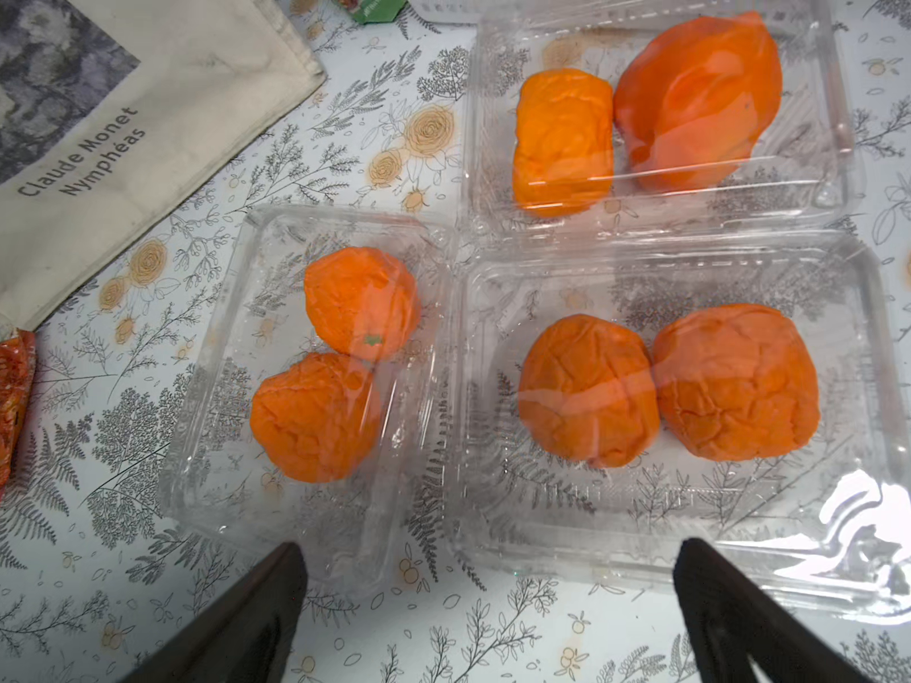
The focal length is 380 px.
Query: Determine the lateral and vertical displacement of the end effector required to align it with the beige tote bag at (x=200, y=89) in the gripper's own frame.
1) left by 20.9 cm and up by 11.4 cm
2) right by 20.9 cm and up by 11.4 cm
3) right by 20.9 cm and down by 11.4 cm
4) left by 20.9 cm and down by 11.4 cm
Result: 1
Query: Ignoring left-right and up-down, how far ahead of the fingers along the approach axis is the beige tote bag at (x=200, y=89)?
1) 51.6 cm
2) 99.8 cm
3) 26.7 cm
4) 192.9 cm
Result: 3
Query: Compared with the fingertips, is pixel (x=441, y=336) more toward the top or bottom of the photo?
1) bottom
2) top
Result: 2
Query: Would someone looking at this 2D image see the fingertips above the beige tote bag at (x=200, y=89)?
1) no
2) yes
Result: 1
